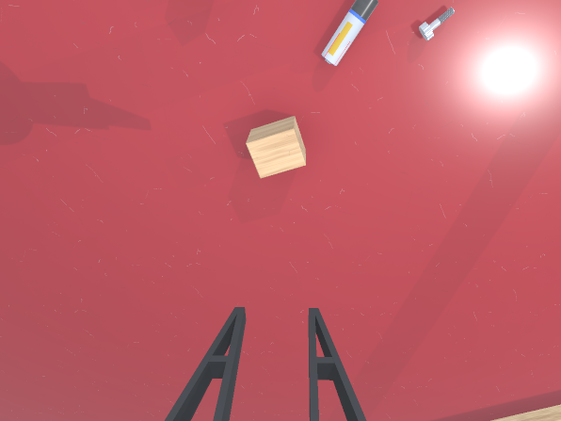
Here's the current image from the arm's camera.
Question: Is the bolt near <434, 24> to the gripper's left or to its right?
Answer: Right.

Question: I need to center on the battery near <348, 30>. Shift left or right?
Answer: Right.

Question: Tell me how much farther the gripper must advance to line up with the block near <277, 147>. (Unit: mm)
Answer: 155 millimetres.

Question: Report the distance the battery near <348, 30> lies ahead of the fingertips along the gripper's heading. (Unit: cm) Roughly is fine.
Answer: 18 centimetres.

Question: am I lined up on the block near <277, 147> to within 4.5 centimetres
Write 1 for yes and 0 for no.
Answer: 1

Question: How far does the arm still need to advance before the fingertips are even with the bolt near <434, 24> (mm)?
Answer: 183 millimetres.

